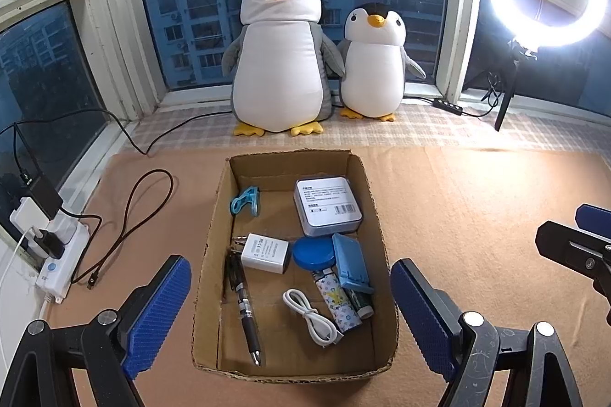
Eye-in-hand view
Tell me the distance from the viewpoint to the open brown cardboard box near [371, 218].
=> About 29.3 centimetres.
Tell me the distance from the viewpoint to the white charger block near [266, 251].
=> About 30.3 centimetres.
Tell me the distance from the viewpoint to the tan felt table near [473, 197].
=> About 36.8 centimetres.
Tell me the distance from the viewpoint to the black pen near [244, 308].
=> About 26.5 centimetres.
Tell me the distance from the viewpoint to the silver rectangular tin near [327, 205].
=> About 32.2 centimetres.
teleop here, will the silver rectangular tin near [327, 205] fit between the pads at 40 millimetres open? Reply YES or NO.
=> NO.
